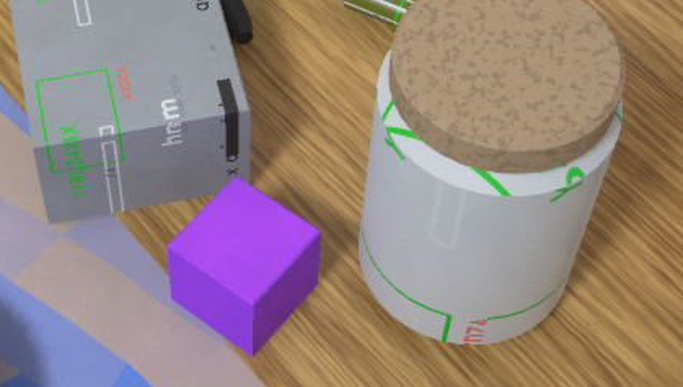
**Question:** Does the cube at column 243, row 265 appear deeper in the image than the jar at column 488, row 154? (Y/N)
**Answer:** Y

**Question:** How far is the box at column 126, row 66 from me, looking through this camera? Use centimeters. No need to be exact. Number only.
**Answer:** 49

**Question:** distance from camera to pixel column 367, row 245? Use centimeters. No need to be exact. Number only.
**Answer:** 48

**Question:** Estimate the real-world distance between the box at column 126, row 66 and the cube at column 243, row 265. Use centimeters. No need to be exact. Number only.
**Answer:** 9

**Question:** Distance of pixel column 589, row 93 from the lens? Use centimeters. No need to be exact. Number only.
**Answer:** 41

